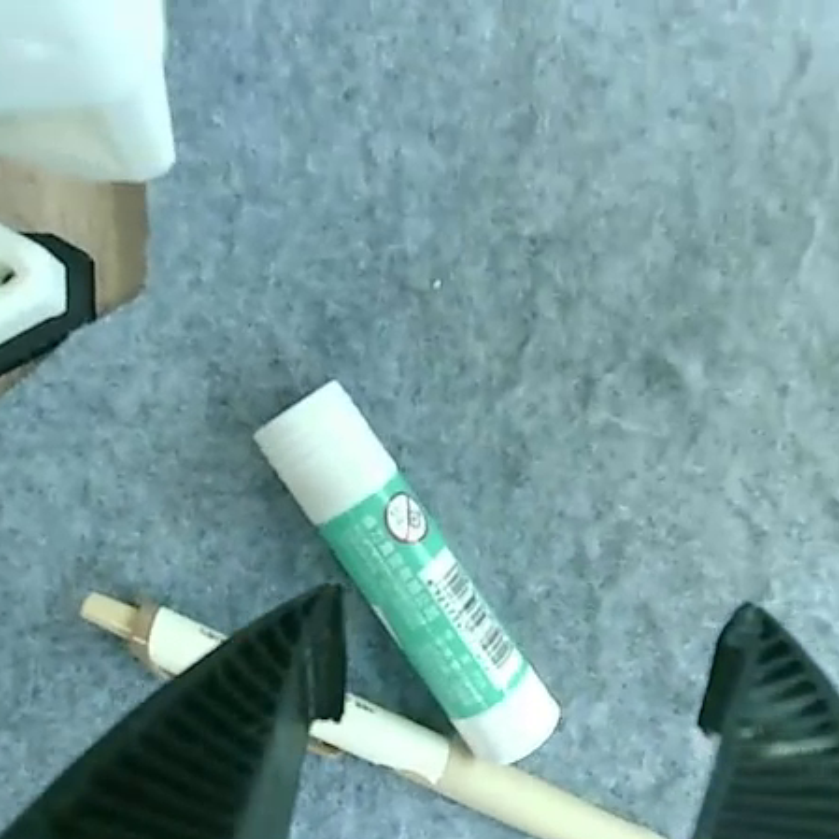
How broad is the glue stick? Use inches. 0.7 inches
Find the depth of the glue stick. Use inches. 6.1 inches
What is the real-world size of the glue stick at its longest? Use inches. 3.1 inches
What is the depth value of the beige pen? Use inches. 6.2 inches
